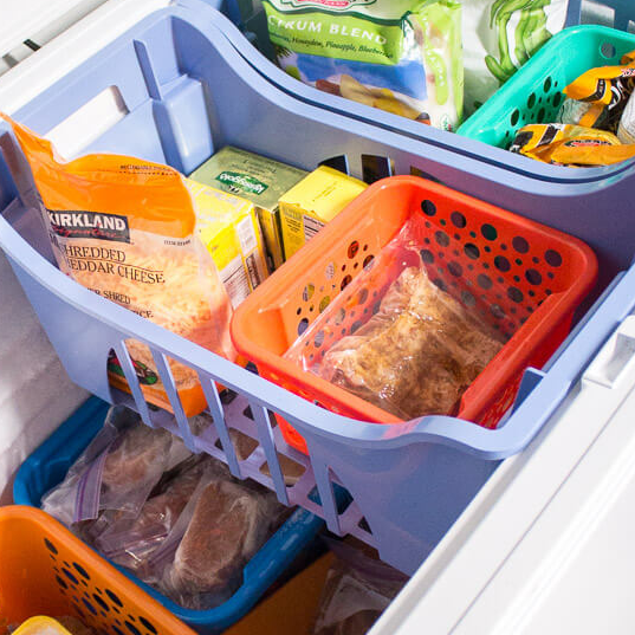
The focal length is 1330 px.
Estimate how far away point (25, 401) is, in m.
1.118
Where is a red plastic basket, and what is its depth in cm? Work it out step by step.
Location: (453, 258)
Edges: (234, 317), (597, 266)
Apparent size = √((597 - 234)² + (317 - 266)²) = 367 px
True size ≈ 26.3 cm
Depth = focal length × true size / apparent size = 1330 × 26.3 / 367 = 95.3 cm
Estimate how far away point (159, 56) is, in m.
1.058
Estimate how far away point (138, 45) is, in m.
1.037
